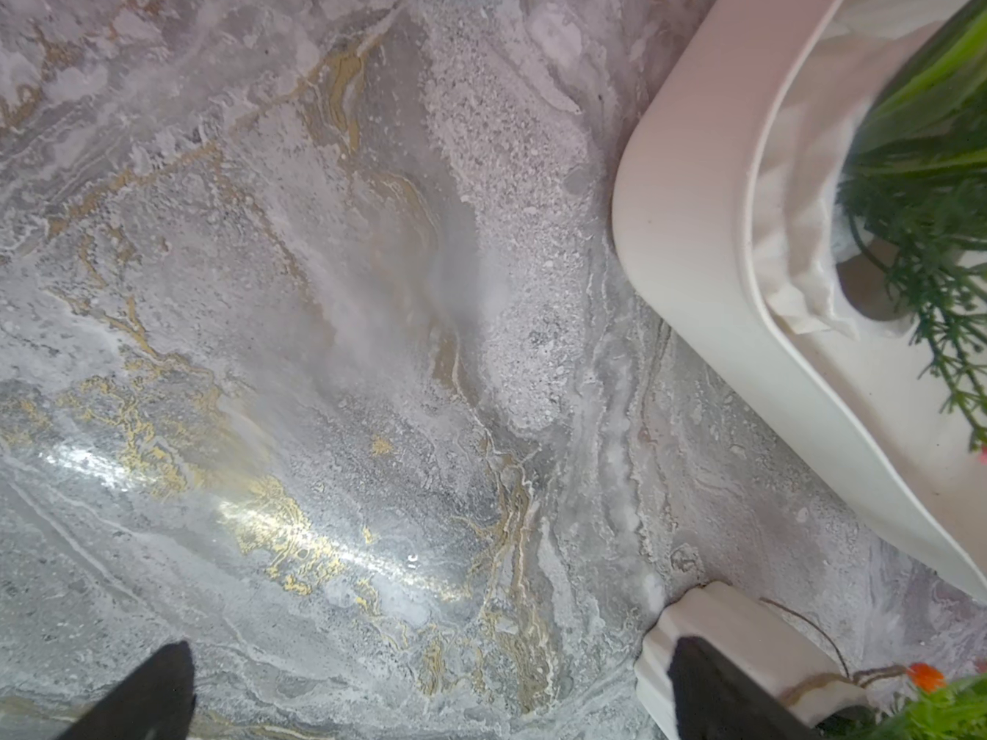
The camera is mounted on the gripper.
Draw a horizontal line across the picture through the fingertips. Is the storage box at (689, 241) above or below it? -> above
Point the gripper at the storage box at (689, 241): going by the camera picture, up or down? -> up
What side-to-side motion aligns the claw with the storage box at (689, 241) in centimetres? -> 8.3 cm right
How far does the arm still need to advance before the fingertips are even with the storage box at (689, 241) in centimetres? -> about 10.1 cm
